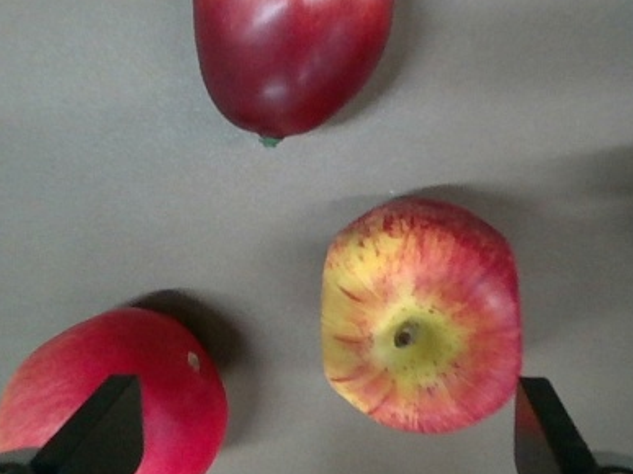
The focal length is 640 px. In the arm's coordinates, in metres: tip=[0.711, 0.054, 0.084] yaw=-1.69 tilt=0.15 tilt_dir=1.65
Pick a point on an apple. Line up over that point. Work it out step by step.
Apple: pixel (419, 324)
Spot straight below the gripper: (346, 370)
Gap right in the image ≈ 0.022 m
Gap up in the image ≈ 0.014 m
Image right, in the arm's axes = (cos(yaw), sin(yaw)) = (cos(-1.69), sin(-1.69)) = (-0.119, -0.993)
Image up, in the arm's axes = (-sin(yaw), cos(yaw)) = (0.993, -0.119)
Move = gap right × image right + gap up × image up = 0.022 × (-0.119, -0.993) + 0.014 × (0.993, -0.119) = (0.011, -0.024) m
Goal = tip + move = (0.711, 0.054) + (0.011, -0.024) = (0.722, 0.030) m
Length of the move = √(0.011² + (-0.024)²) = 0.026 m
Lined up to begin with (within 0.02 m)? 0.026 ≥ 0.02, so no
